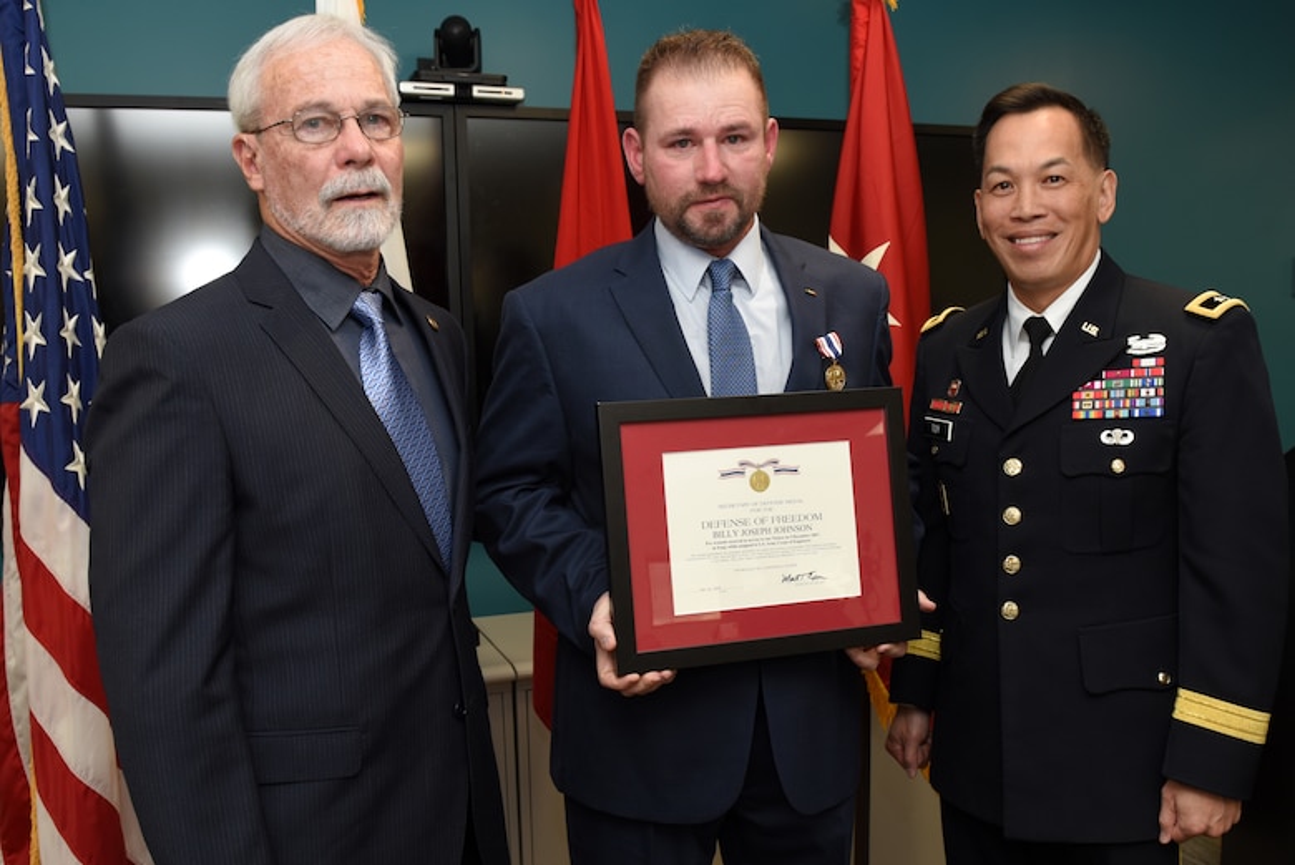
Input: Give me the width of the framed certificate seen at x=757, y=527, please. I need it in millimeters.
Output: 345 millimeters
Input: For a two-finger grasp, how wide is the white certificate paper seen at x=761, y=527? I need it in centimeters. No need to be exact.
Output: 21 centimeters
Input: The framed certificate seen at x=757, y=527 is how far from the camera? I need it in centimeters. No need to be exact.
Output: 162 centimeters
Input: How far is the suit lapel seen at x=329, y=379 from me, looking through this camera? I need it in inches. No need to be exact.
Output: 61 inches
